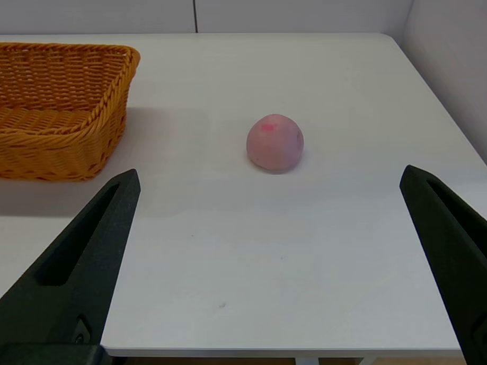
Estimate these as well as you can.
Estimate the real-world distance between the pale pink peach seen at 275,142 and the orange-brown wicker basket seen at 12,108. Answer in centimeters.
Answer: 37.2 cm
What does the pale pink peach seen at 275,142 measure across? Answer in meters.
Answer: 0.062 m
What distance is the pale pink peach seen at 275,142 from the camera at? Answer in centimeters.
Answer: 35.9 cm
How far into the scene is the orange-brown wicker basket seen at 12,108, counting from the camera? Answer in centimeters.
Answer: 46.9 cm
